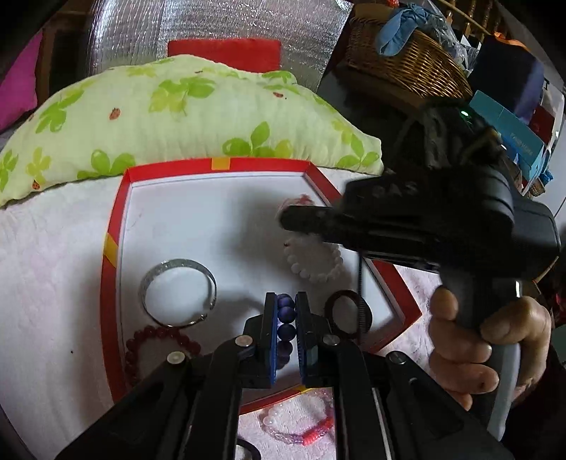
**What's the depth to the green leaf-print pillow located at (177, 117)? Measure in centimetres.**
23.4 centimeters.

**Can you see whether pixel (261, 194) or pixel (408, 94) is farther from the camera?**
Pixel (408, 94).

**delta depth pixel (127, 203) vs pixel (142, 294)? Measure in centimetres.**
5.3 centimeters.

